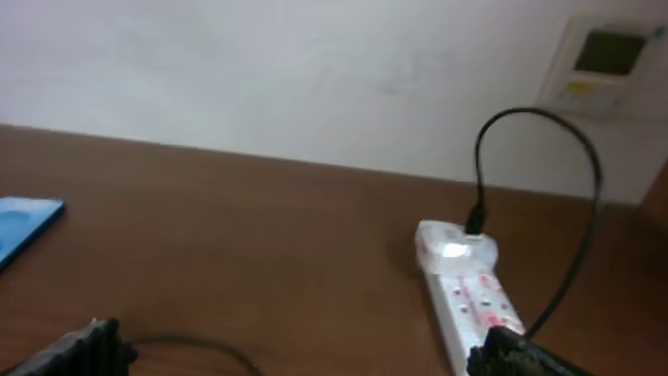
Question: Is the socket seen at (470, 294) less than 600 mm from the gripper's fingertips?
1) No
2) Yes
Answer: 2) Yes

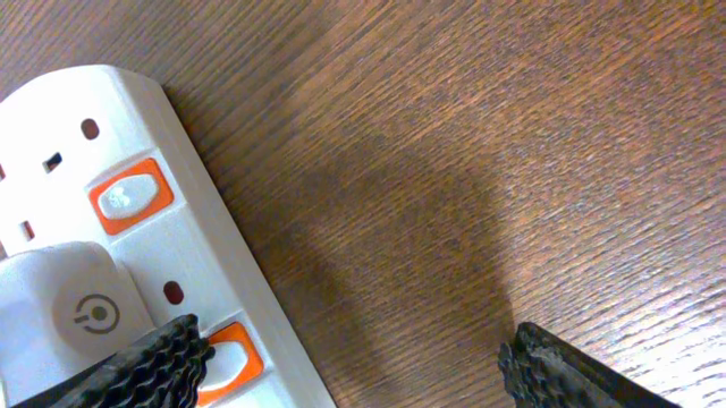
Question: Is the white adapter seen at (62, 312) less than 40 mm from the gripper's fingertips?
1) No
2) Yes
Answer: 1) No

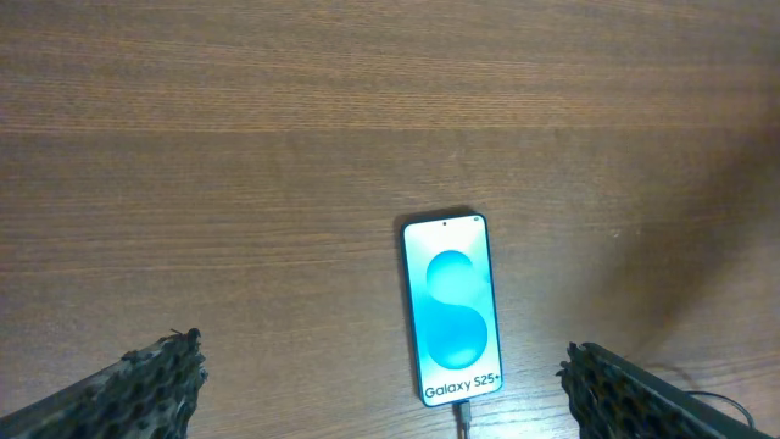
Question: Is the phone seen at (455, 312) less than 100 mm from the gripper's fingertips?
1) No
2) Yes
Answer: 1) No

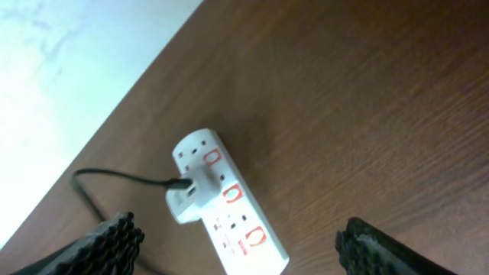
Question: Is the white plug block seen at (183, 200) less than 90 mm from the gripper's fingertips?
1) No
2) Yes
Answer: 1) No

